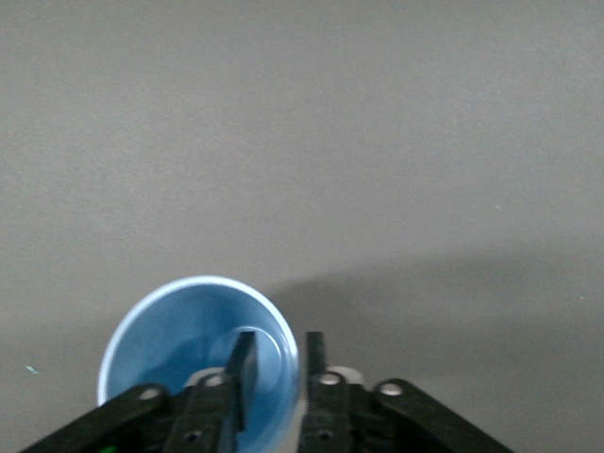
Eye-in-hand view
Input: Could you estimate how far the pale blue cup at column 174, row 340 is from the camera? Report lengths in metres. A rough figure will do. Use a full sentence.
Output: The depth at the pale blue cup at column 174, row 340 is 0.18 meters.
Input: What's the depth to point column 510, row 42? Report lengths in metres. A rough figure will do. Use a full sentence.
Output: From where the picture was taken, point column 510, row 42 is about 0.23 meters away.
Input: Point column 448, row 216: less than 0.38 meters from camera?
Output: Yes.
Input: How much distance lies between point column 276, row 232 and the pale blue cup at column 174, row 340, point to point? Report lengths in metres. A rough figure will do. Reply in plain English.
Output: Straight-line distance, point column 276, row 232 to the pale blue cup at column 174, row 340: 0.09 meters.
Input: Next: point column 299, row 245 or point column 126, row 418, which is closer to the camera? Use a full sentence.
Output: Between point column 299, row 245 and point column 126, row 418, the lens is nearest to point column 126, row 418.
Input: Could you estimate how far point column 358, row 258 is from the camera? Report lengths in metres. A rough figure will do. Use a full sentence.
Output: Along the camera's viewing axis, point column 358, row 258 is 0.24 meters out.
